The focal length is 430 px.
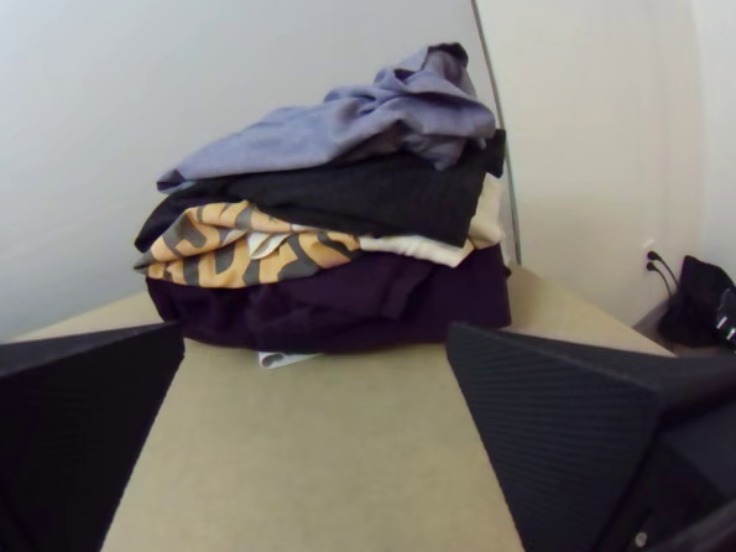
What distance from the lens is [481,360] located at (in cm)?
9.3

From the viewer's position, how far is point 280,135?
0.322 m

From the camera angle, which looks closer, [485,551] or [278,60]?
[485,551]

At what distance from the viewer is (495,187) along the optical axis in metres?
0.314

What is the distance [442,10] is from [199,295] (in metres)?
0.625

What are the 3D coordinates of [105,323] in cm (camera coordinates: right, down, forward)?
(-32.2, 6.8, 45.5)

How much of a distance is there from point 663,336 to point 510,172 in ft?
3.349

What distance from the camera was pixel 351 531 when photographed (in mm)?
189

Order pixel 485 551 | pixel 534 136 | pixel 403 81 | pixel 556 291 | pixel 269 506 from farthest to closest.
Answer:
pixel 534 136 → pixel 556 291 → pixel 403 81 → pixel 269 506 → pixel 485 551

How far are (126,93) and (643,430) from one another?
0.674 m

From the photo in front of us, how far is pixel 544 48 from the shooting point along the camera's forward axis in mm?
719

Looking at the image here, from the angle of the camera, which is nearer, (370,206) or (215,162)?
(370,206)

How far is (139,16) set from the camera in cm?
47.3

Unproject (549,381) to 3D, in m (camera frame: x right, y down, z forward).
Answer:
(0.032, 0.019, 0.069)

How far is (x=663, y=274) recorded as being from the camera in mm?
1184

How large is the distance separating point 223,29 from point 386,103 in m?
0.427

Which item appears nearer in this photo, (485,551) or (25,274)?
(485,551)

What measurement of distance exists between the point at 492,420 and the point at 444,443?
6.06 inches

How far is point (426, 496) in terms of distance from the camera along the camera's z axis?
19.9 cm

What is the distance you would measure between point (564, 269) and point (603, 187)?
22.2 centimetres

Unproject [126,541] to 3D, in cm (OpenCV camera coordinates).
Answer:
(-13.5, 16.6, 18.7)

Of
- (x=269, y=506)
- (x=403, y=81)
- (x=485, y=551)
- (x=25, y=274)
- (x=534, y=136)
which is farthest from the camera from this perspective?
(x=534, y=136)

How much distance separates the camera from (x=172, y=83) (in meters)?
0.533
